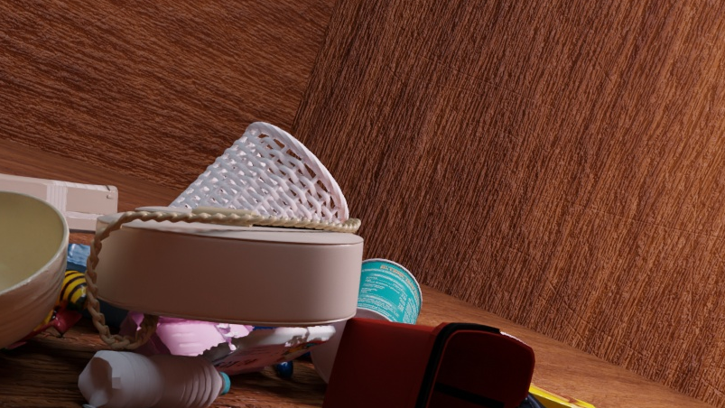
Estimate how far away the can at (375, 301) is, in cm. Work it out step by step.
Endpoints: (309, 353), (416, 280)
Real size: about 14.1 cm
Size in pixels = sqrt((416 - 309)^2 + (353 - 280)^2) = 130 px
Focal length: about 830 px
Distance = focal length * real size / size in pixels = 830 * 14.1 / 130 = 90.0 cm
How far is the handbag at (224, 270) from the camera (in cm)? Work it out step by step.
Endpoints: (85, 281), (359, 274)
Real size: about 22.1 cm
Size in pixels = sqrt((359 - 85)^2 + (281 - 274)^2) = 274 px
Distance = focal length * real size / size in pixels = 830 * 22.1 / 274 = 66.9 cm
